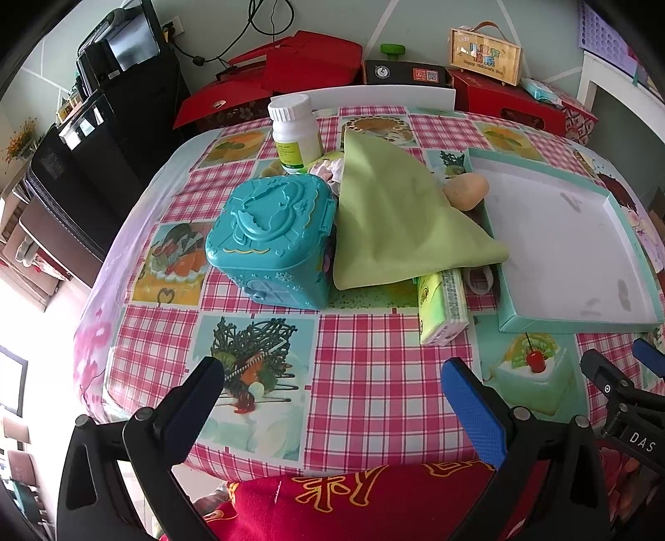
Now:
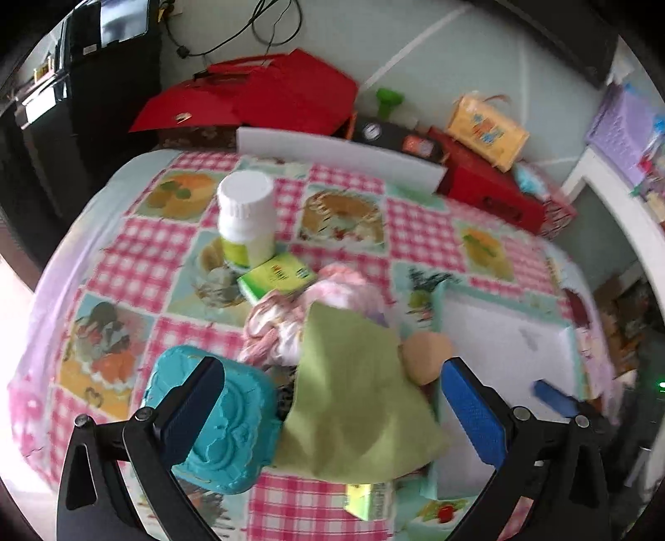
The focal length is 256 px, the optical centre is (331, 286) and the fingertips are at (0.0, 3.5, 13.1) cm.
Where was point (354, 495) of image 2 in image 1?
[426, 305]
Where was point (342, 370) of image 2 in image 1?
[380, 163]
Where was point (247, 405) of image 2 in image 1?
[306, 187]
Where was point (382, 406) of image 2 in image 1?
[428, 205]
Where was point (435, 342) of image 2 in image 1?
[468, 176]
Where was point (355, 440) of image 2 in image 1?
[409, 227]
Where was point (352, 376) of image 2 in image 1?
[390, 171]
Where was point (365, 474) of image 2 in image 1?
[427, 260]
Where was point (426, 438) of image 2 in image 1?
[481, 238]
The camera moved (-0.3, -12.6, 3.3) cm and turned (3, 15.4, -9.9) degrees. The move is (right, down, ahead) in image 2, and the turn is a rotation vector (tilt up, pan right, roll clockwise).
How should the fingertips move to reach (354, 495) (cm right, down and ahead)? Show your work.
Same point in image 1: (426, 305)
Lens distortion: too large to triangulate
Depth: about 14.5 cm
Right of the camera: about 1.8 cm
Down from the camera: about 15.8 cm
Offset = (right, down, depth) - fingertips = (1.8, 15.8, 14.5) - (0.0, 3.5, 13.1) = (1.8, 12.3, 1.4) cm
Between the fingers? no
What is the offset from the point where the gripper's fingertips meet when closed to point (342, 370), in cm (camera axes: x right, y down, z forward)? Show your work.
Same point in image 1: (380, 163)
Lens distortion: too large to triangulate
Depth: about 14.4 cm
Right of the camera: about 0.6 cm
Down from the camera: about 4.9 cm
Offset = (right, down, depth) - fingertips = (0.6, 4.9, 14.4) - (0.0, 3.5, 13.1) = (0.6, 1.4, 1.3) cm
Between the fingers? maybe
